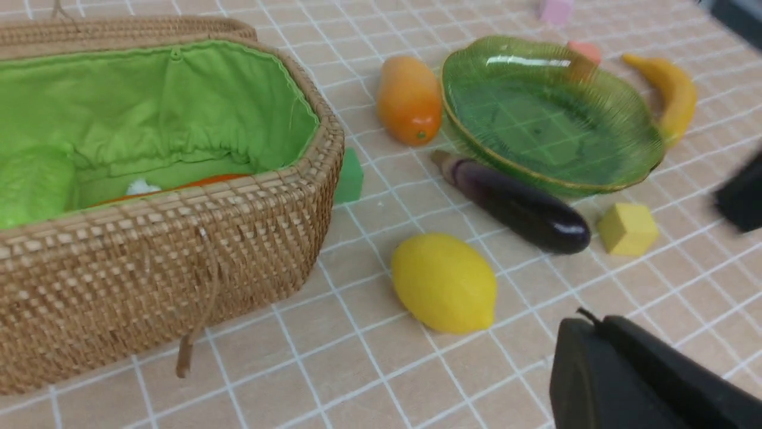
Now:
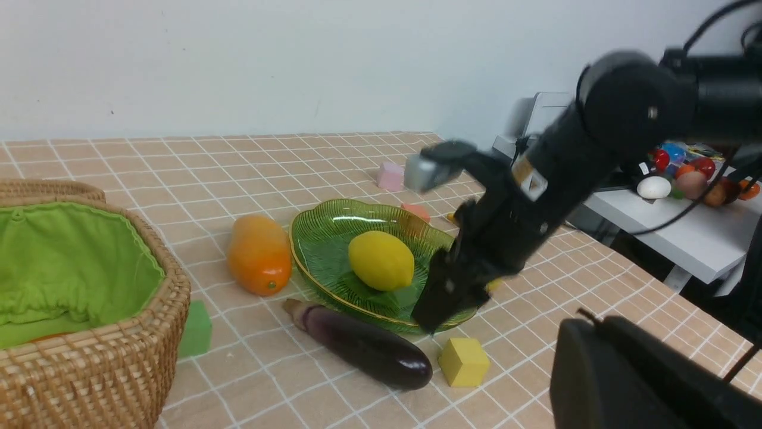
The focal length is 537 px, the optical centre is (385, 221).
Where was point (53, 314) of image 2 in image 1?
[218, 155]
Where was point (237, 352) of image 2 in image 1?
[387, 202]
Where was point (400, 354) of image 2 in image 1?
[555, 217]
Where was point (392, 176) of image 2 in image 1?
[556, 6]
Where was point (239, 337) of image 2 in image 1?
[388, 187]
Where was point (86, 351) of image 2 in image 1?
[249, 197]
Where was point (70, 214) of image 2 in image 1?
[224, 53]
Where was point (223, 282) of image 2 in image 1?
[371, 128]
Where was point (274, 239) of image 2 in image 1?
[424, 84]
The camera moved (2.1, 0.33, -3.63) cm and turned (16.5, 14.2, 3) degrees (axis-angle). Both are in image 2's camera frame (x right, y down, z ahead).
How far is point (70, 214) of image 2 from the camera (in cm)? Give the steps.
In image 1: (224, 53)
Lens distortion: small
Corrected for the turn = (224, 53) rotated by (-16.5, -14.2, -3) degrees = (70, 217)
Disparity in y = 217 - 214 = 3 px, too small to triangulate
Depth by eye ≈ 42.5 cm
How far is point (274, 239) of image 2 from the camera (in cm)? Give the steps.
In image 1: (424, 84)
Lens distortion: small
Corrected for the turn = (424, 84) rotated by (-16.5, -14.2, -3) degrees = (287, 243)
Disparity in x = 287 - 274 = 13 px
Pixels from centre = 287 - 385 = -98 px
Depth = (focal length * move right - pixels from centre * move ahead) / disparity = (537 * 2.1 - (-98) * (-3.63)) / 13 = (1127.7 - 355.74) / 13 = 771.96 / 13 = 59.4 cm
